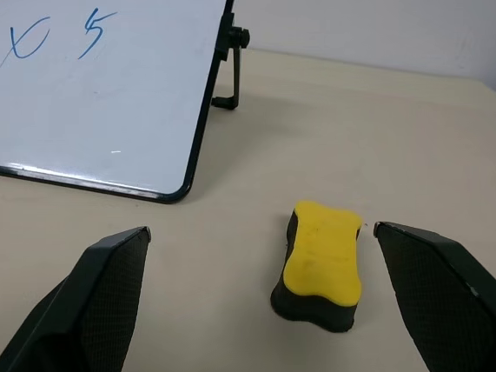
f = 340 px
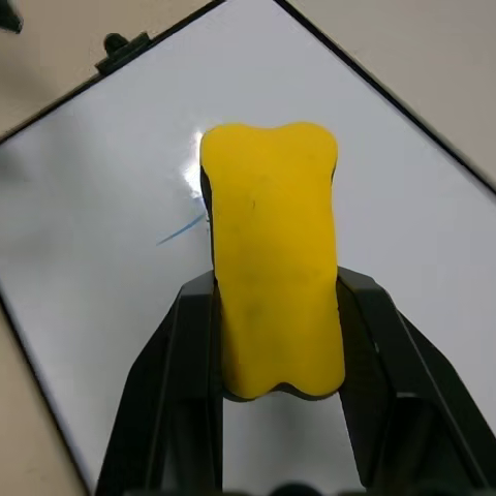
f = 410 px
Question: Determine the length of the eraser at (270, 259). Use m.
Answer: 0.060 metres

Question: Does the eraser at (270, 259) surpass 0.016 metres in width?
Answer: Yes

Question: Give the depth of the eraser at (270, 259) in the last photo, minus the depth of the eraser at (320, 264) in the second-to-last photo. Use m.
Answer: -0.088 metres

